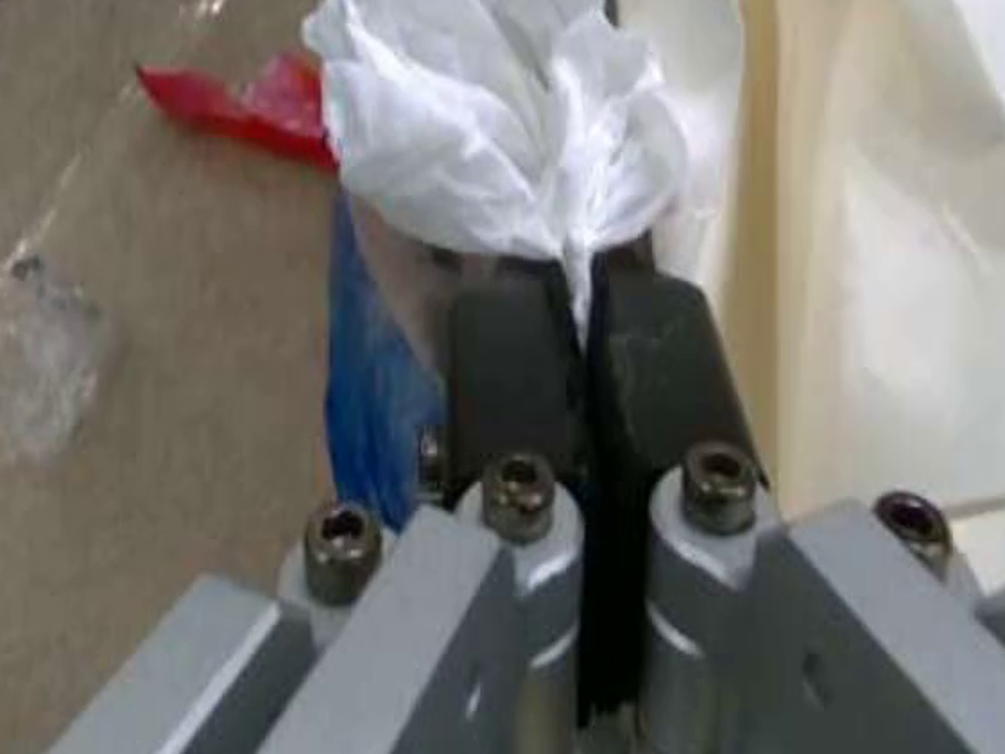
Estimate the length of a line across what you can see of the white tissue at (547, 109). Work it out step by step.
Physical span ≈ 5.1 cm
Edge pixels: (343, 177), (659, 72)
Span in pixels = √((659 − 343)² + (177 − 72)²) = 333 px
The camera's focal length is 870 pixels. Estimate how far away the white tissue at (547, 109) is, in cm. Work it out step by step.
Depth = focal length × physical span ÷ span in pixels = 870 × 5.1 ÷ 333 = 13.3 cm
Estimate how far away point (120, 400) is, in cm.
61.0
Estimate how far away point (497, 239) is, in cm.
13.0
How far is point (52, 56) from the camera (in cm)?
76.6
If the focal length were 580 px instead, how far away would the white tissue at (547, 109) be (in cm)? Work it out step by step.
Depth = focal length × physical span ÷ span in pixels = 580 × 5.1 ÷ 333 = 8.9 cm
